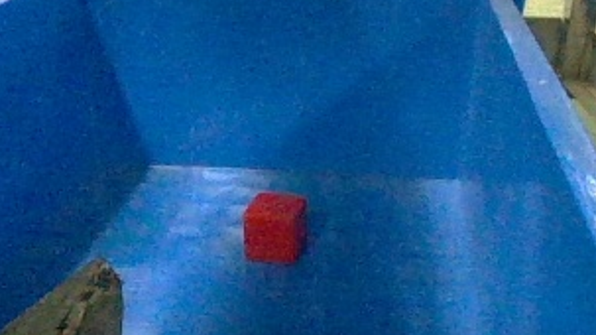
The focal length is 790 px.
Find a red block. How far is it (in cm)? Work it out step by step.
Position in the image: (276, 213)
Edge pixels: (275, 194), (275, 263)
Span in the image = 263 - 194 = 69 px
Real span ≈ 4.7 cm
Distance = focal length × real span / span in the image = 790 × 4.7 / 69 = 53.8 cm
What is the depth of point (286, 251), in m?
0.535
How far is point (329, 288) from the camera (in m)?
0.517
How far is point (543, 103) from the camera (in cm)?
36.1
